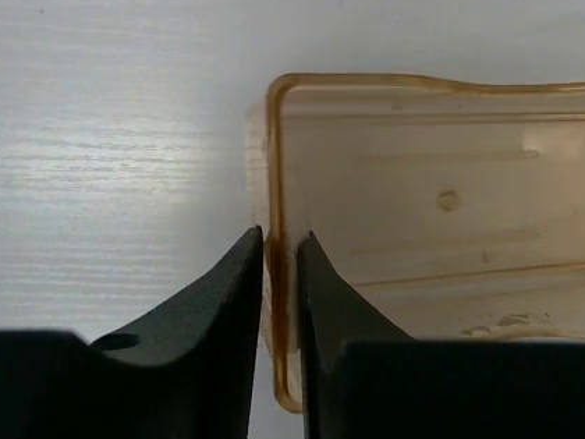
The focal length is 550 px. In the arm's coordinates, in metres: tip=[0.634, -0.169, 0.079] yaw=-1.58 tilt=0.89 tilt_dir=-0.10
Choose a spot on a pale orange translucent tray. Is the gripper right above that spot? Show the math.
Pale orange translucent tray: pixel (548, 211)
Going straight down, the gripper lands at: (269, 221)
Offset right in the picture ~ 0.112 m
Offset up in the picture ~ 0.004 m
Picture right, in the arm's axes = (cos(yaw), sin(yaw)) = (cos(-1.58), sin(-1.58)) = (-0.009, -1.000)
Picture up, in the arm's axes = (-sin(yaw), cos(yaw)) = (1.000, -0.009)
Move = offset right * picture right + offset up * picture up = 0.112 * (-0.009, -1.000) + 0.004 * (1.000, -0.009) = (0.003, -0.112) m
Goal = tip + move = (0.634, -0.169) + (0.003, -0.112) = (0.637, -0.281) m
Distance to move = sqrt(0.003**2 + (-0.112)**2) = 0.112 m
Lined up (within 0.02 m)? 0.112 >= 0.02, so no
